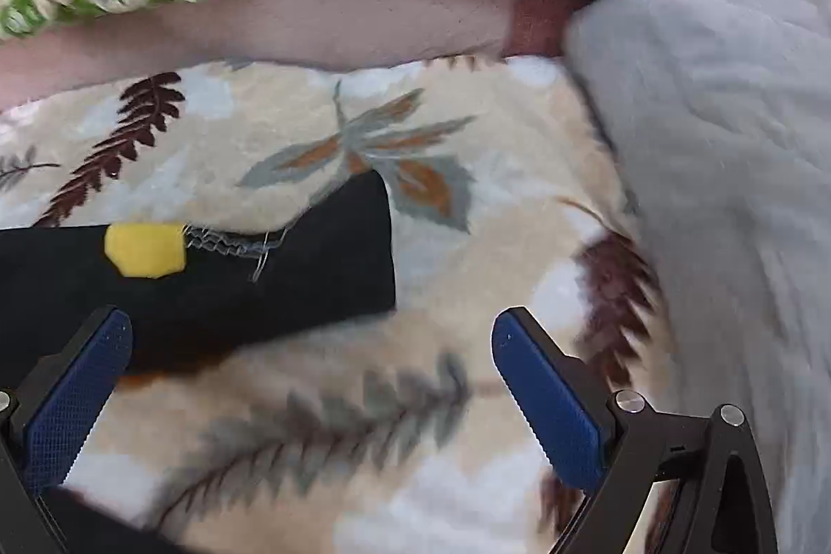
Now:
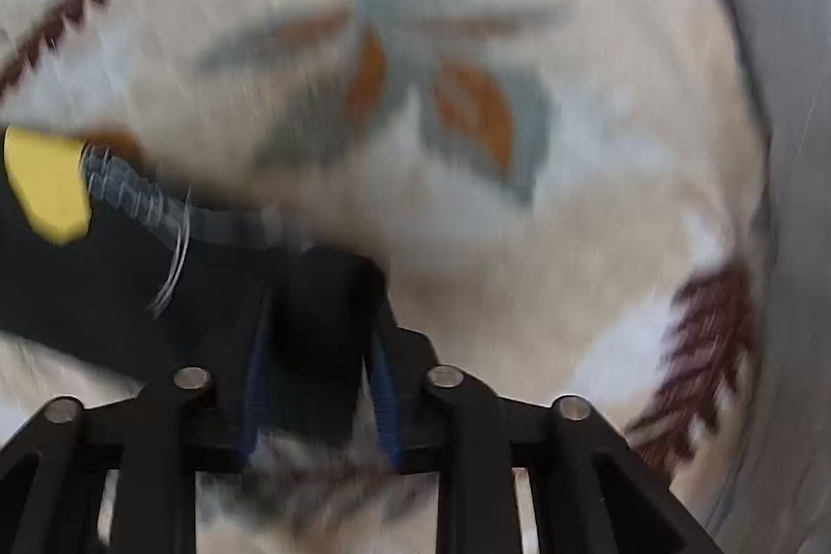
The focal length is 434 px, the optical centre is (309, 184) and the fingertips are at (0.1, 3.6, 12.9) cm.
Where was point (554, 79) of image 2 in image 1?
[467, 160]
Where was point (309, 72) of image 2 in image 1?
[320, 181]
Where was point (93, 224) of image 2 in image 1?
[188, 264]
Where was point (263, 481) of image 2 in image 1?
[346, 437]
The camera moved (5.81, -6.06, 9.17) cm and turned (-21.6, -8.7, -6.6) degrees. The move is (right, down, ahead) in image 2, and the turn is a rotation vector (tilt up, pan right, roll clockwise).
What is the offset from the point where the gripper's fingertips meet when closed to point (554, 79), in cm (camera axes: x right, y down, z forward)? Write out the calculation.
In image 1: (467, 160)
Lens distortion: too large to triangulate
Estimated depth ≈ 15.9 cm
Right of the camera ≈ 10.3 cm
Down from the camera ≈ -4.4 cm
From the fingertips = (right, down, depth) - fingertips = (10.3, -4.4, 15.9) - (0.1, 3.6, 12.9) = (10.2, -8.0, 3.0) cm
Between the fingers? no
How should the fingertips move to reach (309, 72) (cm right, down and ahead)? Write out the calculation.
In image 1: (320, 181)
Lens distortion: small
With the camera's turn undone = (320, 181) rotated by (21.6, 8.7, 6.6) degrees = (401, 13)
Parallax in x = 401 - 309 = 92 px
Pixels from centre = 401 - 309 = 92 px
Depth = (focal length × move right - pixels from centre × move ahead) / parallax = (434 × 5.81 - 92 × 9.17) / 92 = (2521.54 - 843.64) / 92 = 1677.9 / 92 = 18.2 cm
Right of the camera = (x - centre x) × depth / focal length = (309 - 309) × 18.2 / 434 = 0.0 cm
Down from the camera = (y - centre y) × depth / focal length = (72 - 184) × 18.2 / 434 = -4.7 cm
From the fingertips = (right, down, depth) - fingertips = (0.0, -4.7, 18.2) - (0.1, 3.6, 12.9) = (-0.1, -8.3, 5.3) cm
Between the fingers? no
